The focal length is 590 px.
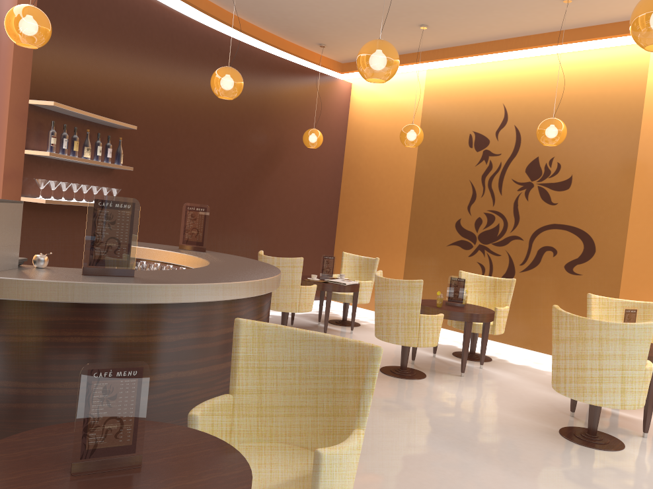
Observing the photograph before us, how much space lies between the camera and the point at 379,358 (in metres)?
2.40

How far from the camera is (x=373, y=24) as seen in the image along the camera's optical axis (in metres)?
7.38

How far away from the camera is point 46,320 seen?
2.74 m

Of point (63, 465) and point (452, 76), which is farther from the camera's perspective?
point (452, 76)

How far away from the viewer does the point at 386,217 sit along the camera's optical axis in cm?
921

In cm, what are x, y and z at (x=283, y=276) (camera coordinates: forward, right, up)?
(685, -50, -37)

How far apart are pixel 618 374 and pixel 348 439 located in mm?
2828

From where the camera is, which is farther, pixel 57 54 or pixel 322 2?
pixel 322 2

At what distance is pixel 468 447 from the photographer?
416 cm

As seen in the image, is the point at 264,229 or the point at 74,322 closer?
the point at 74,322

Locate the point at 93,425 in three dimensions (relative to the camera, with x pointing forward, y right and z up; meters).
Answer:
(1.78, -0.71, -0.55)

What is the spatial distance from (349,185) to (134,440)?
8181 millimetres

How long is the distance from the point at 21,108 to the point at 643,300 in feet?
21.9

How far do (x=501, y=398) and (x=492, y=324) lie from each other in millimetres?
1521

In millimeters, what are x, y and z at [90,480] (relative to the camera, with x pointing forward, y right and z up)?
(1729, -694, -696)

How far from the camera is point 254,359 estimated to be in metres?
2.71

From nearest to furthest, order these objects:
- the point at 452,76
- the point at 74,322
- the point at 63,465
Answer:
the point at 63,465 < the point at 74,322 < the point at 452,76

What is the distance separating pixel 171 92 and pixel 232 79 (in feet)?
7.30

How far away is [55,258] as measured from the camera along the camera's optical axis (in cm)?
579

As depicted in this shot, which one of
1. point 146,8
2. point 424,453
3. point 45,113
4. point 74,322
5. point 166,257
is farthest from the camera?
point 146,8

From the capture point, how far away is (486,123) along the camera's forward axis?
8.06m

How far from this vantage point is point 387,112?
929cm

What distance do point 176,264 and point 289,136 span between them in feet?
14.9
